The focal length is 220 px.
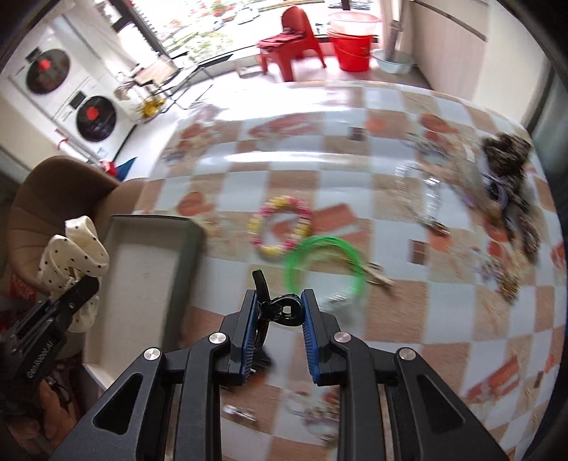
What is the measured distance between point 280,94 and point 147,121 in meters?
2.186

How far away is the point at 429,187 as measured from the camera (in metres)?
0.214

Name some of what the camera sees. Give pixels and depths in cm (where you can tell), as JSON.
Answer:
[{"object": "small black clip", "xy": [280, 310], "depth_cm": 11.3}, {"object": "green hoop", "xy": [325, 262]}, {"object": "pink-and-yellow bead bracelet", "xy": [280, 227]}, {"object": "shallow grey tray", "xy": [141, 255], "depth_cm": 29.3}, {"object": "bench", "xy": [355, 184], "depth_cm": 24.3}]

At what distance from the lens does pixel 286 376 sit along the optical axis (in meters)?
0.192

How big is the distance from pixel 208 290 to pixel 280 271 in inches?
3.64

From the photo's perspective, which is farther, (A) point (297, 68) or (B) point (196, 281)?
(A) point (297, 68)

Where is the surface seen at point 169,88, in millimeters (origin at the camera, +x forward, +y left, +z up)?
(1292, 896, 1265)

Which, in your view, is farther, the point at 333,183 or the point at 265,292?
the point at 333,183

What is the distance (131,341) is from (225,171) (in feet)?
0.982

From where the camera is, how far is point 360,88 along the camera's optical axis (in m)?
0.286

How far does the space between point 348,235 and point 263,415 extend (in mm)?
219

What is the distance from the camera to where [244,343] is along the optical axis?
2.69 inches

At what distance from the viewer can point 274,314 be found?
114 millimetres

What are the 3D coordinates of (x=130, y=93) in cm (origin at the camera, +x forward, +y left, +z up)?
(142.0, 147.6, 148.6)

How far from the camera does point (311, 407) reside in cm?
17.3

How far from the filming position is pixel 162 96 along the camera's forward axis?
1.713 meters

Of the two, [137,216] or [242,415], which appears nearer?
[242,415]

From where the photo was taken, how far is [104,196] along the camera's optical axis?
2.086 ft
